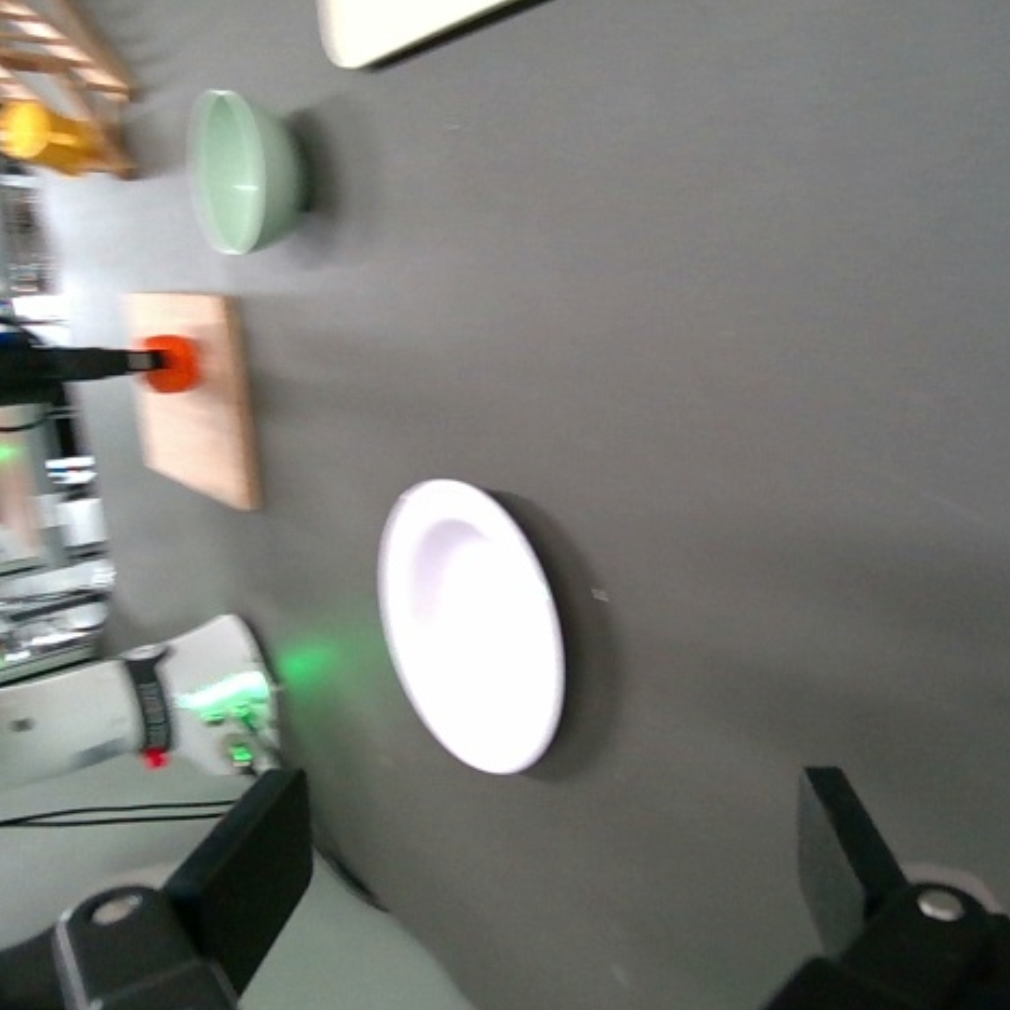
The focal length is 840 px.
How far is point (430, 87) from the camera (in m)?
0.576
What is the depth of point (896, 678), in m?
0.405
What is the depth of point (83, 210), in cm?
120.5
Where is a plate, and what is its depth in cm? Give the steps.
Pixel: (469, 616)
Edges: (424, 482), (519, 768)
Size in the image = √((519 − 424)² + (768 − 482)²) = 301 px
Actual size ≈ 21.9 cm
Depth = focal length × actual size ÷ size in the image = 840 × 21.9 ÷ 301 = 61.1 cm
